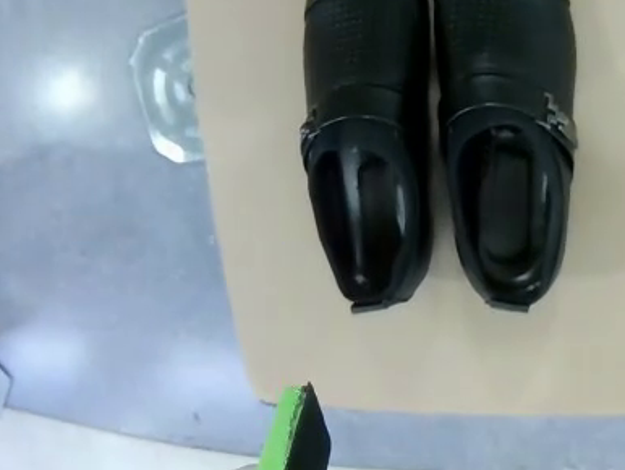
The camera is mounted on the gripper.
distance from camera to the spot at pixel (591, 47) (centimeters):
35.2
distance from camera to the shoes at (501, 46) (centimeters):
31.5
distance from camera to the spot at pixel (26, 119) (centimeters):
168.6
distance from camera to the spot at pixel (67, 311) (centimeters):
189.6
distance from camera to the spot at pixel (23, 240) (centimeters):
186.6
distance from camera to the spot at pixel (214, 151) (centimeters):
46.8
